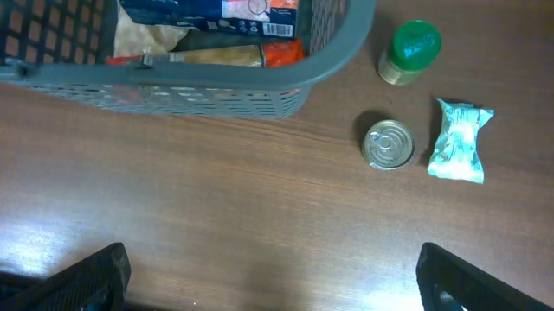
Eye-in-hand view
depth separation the green-lidded jar at (408, 50) to the spot at (162, 274) (millimetres)	73
the spot at (132, 57) observed depth (millimetres)	444
closest to lens, the spot at (155, 156) or the mint-green packet at (458, 141)	mint-green packet at (458, 141)
measured depth of the spot at (28, 279) (millimetres)	481
3D distance between the small metal can at (389, 144) and the mint-green packet at (458, 141) (millimetres)	103
